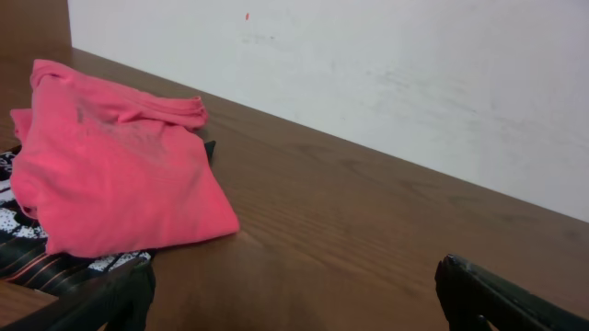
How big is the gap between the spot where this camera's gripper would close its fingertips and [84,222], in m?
0.20

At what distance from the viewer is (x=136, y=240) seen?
24.5cm

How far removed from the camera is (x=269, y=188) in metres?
0.41

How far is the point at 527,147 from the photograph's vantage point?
1.862 ft

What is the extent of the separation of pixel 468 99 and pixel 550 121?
154mm

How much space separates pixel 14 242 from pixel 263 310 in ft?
0.64

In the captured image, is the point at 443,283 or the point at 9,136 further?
the point at 9,136

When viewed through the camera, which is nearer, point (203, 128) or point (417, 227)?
point (417, 227)

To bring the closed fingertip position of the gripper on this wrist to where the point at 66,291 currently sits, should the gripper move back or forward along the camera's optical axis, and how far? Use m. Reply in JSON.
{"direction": "forward", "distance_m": 0.119}

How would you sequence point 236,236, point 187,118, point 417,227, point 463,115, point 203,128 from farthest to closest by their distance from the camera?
point 463,115 → point 203,128 → point 417,227 → point 187,118 → point 236,236

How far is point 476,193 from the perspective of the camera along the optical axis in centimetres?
58.6

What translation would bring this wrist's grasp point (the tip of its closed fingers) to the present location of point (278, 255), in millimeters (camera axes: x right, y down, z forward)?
(-19, 61, 220)

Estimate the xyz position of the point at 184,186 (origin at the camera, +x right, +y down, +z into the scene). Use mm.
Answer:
(-111, 20, 295)

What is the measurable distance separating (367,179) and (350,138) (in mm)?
135

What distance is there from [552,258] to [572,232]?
0.16 meters

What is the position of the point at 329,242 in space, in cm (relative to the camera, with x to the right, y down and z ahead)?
(3.9, 9.1, 35.5)

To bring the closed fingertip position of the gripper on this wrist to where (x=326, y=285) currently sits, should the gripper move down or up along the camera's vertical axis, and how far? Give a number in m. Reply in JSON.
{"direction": "down", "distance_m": 0.087}

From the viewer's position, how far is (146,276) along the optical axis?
9.0 cm

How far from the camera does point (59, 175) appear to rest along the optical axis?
0.23m

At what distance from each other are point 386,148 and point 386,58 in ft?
0.58

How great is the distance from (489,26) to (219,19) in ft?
1.52

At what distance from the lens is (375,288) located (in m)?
0.32

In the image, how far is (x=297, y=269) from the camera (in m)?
0.31

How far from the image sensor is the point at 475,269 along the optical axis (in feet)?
0.26

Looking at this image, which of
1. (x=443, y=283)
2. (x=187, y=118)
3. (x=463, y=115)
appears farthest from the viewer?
(x=463, y=115)

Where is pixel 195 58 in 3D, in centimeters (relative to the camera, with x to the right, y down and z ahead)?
(-20.0, -21.2, 58.7)
